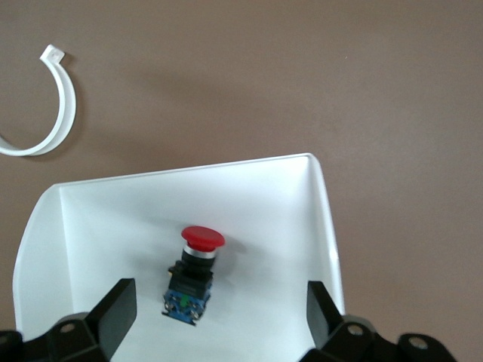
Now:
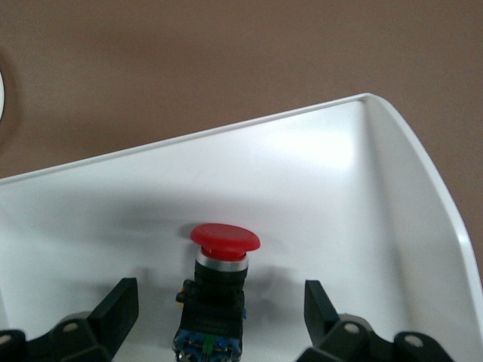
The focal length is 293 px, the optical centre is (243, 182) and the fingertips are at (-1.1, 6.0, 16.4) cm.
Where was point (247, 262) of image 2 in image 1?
[215, 252]
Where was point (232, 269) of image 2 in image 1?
[205, 257]
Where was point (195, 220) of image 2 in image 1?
[188, 223]
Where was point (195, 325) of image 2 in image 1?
[177, 287]
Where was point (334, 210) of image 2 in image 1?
[278, 228]
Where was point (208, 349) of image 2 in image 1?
[184, 304]
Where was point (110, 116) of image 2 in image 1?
[146, 135]
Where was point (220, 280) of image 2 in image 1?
[196, 262]
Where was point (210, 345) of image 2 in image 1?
[185, 301]
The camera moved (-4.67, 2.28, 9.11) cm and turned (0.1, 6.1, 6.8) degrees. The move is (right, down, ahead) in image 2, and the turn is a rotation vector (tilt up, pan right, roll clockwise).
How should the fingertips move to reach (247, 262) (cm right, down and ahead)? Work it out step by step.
Match in image 1: (215, 252)
Lens distortion: small
Without the rotation = (215, 252) rotated by (-0.1, -6.1, -6.8) degrees = (192, 258)
Parallax in x = 192 − 247 = -55 px
Pixels from centre = 192 − 243 = -51 px
Depth = (focal length × move right − pixels from centre × move ahead) ÷ parallax = (293 × (-4.67) − (-51) × 9.11) ÷ (-55) = (-1368.31 − (-464.61)) ÷ (-55) = -903.7 ÷ (-55) = 16.4 cm
Right of the camera = (x − centre x) × depth ÷ focal length = (247 − 243) × 16.4 ÷ 293 = 0.2 cm
Down from the camera = (y − centre y) × depth ÷ focal length = (262 − 182) × 16.4 ÷ 293 = 4.5 cm
Offset = (right, down, depth) − fingertips = (0.2, 4.5, 16.4) − (-1.1, 6.0, 16.4) = (1.3, -1.5, 0.0) cm
Would closing now pinch that exact spot? maybe
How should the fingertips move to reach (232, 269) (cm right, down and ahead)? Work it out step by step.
Match in image 1: (205, 257)
Lens distortion: small
Without the rotation = (205, 257) rotated by (-0.1, -6.1, -6.8) degrees = (182, 265)
Parallax in x = 182 − 232 = -50 px
Pixels from centre = 182 − 243 = -61 px
Depth = (focal length × move right − pixels from centre × move ahead) ÷ parallax = (293 × (-4.67) − (-61) × 9.11) ÷ (-50) = (-1368.31 − (-555.71)) ÷ (-50) = -812.6 ÷ (-50) = 16.3 cm
Right of the camera = (x − centre x) × depth ÷ focal length = (232 − 243) × 16.3 ÷ 293 = -0.6 cm
Down from the camera = (y − centre y) × depth ÷ focal length = (269 − 182) × 16.3 ÷ 293 = 4.8 cm
Offset = (right, down, depth) − fingertips = (-0.6, 4.8, 16.3) − (-1.1, 6.0, 16.4) = (0.5, -1.2, -0.1) cm
Would closing now pinch that exact spot? maybe
